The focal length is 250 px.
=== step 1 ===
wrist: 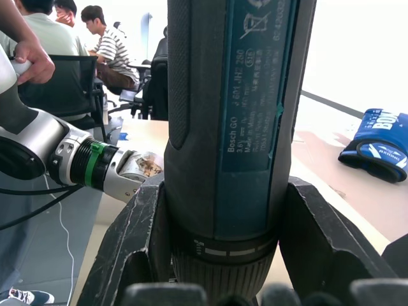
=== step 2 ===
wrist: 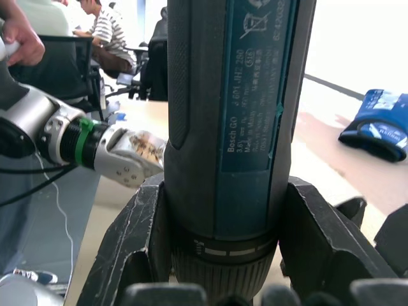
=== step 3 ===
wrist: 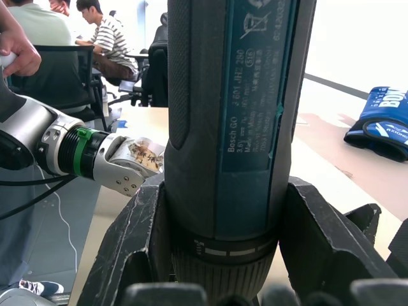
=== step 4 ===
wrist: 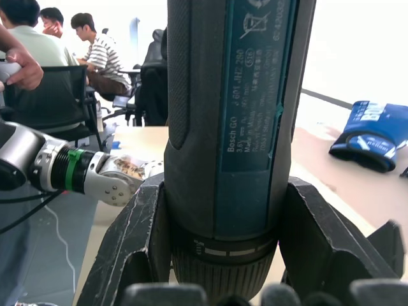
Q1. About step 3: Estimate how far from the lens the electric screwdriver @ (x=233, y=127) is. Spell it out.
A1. fifty-nine millimetres

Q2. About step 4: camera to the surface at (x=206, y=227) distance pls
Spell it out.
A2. sixty-nine millimetres

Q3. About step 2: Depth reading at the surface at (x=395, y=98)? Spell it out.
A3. six hundred seventeen millimetres

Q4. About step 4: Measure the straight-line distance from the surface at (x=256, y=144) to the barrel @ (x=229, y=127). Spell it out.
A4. eight millimetres

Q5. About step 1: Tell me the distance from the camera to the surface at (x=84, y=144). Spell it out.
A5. two hundred ninety-four millimetres

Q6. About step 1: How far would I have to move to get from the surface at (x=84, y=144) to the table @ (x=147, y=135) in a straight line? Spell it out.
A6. three hundred twenty-one millimetres

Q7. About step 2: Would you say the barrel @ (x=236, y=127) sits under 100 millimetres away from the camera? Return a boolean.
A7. true

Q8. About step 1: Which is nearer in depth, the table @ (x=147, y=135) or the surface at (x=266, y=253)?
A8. the surface at (x=266, y=253)

